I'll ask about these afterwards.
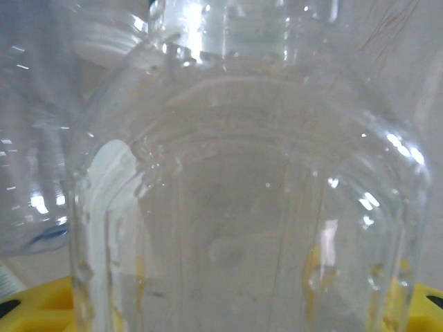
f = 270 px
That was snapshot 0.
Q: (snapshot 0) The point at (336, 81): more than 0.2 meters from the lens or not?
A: no
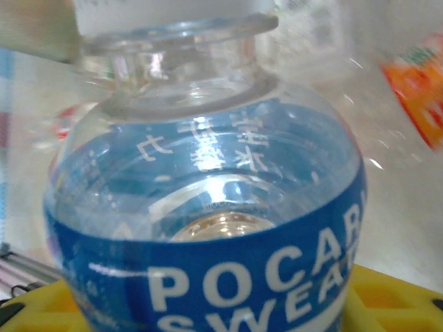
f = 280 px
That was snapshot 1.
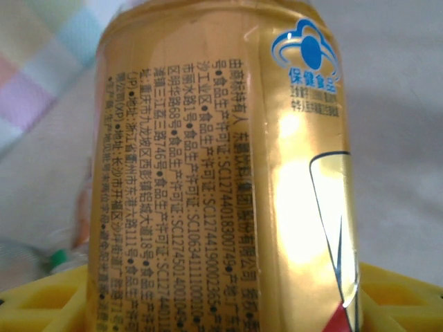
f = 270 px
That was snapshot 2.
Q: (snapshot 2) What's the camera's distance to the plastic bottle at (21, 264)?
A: 0.309 meters
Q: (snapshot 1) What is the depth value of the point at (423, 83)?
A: 0.150 meters
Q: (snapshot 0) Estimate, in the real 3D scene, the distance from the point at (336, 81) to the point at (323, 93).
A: 0.008 meters
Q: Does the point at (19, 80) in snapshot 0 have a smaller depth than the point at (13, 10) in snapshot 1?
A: yes
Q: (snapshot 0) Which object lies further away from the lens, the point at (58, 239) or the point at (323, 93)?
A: the point at (58, 239)
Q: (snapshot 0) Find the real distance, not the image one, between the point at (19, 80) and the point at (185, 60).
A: 0.111 meters
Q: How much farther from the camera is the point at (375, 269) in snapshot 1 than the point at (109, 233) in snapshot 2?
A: 0.151 meters
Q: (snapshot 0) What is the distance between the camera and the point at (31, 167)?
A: 0.174 meters
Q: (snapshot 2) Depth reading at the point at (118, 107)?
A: 0.061 meters
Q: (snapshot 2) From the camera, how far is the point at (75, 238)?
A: 0.310 meters
